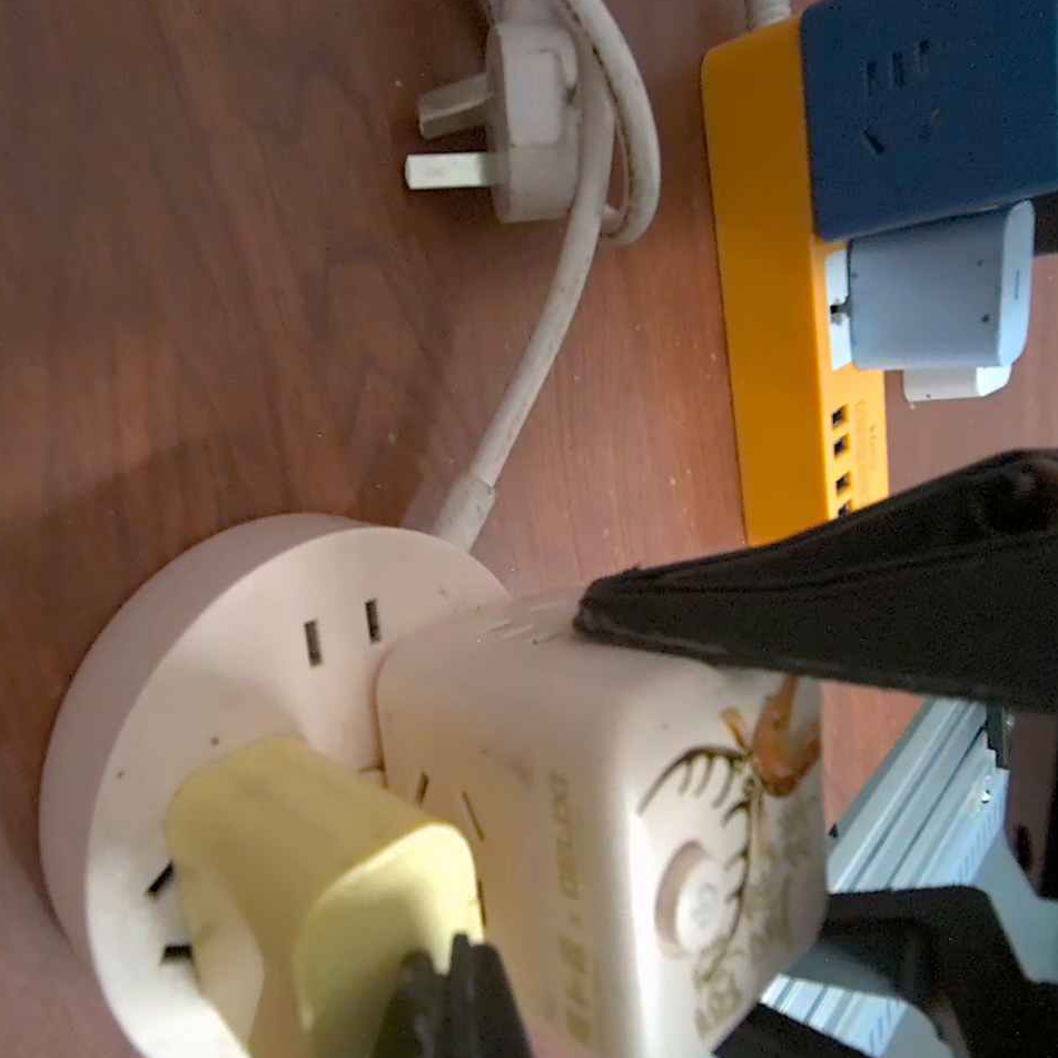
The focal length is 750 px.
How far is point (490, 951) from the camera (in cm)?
8.7
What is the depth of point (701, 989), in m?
0.108
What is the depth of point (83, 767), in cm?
11.3
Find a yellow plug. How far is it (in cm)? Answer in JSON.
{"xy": [324, 876], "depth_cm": 8.5}
